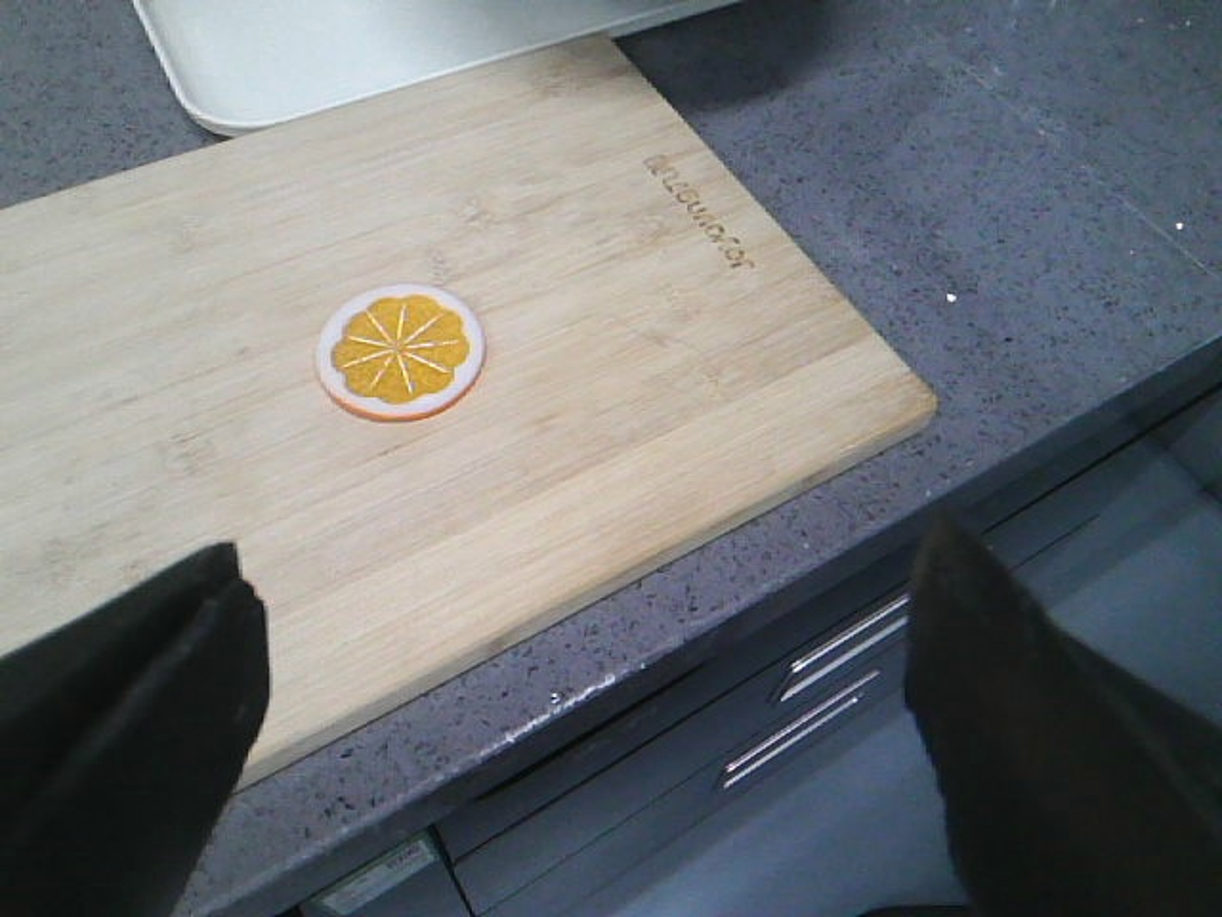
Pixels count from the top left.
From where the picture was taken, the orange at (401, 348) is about 32.6 centimeters away.
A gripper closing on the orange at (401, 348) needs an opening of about 5.6 centimeters.
